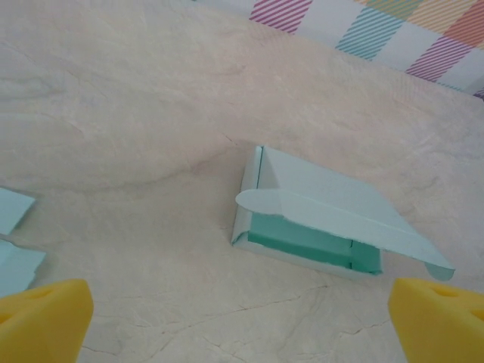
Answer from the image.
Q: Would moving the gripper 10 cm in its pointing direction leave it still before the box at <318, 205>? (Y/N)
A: Y
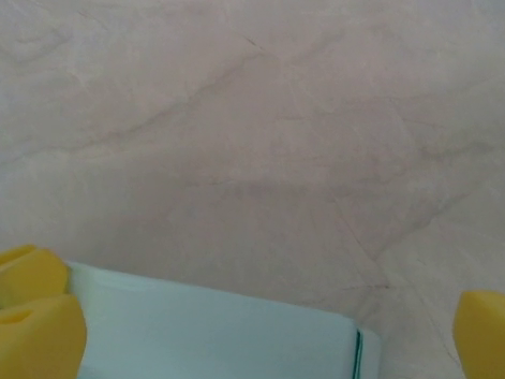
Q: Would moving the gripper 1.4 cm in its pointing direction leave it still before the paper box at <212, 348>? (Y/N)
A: Y
